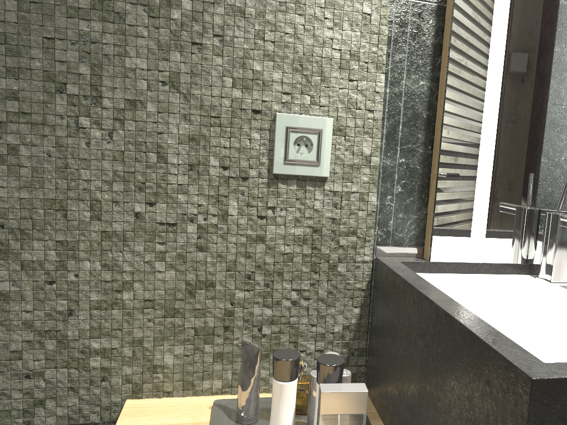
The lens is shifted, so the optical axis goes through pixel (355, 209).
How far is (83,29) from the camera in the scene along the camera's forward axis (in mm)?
925

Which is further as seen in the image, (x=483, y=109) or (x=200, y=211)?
(x=483, y=109)

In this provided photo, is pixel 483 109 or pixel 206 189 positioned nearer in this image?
pixel 206 189

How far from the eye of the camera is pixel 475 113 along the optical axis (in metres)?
1.09

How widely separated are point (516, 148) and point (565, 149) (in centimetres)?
13

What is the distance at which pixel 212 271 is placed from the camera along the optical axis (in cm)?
103

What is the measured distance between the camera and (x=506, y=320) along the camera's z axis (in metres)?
1.03

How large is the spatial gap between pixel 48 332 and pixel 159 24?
2.15 feet

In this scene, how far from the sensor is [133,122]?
3.16 ft

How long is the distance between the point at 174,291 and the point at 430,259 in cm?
56

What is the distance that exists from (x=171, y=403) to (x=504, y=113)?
97 cm

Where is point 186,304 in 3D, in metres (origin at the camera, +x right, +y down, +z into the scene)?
(-0.36, 0.20, 1.03)

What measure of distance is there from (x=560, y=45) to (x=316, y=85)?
22.6 inches

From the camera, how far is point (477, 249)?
113 centimetres

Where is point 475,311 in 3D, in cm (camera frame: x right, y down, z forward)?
(25, 21, 101)

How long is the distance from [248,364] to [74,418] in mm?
396

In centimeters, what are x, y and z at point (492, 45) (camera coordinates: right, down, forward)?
(30, -36, 108)

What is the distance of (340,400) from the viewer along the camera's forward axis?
0.85m

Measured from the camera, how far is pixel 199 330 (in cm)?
104

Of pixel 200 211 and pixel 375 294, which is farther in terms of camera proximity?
pixel 375 294

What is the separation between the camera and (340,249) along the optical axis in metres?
1.10
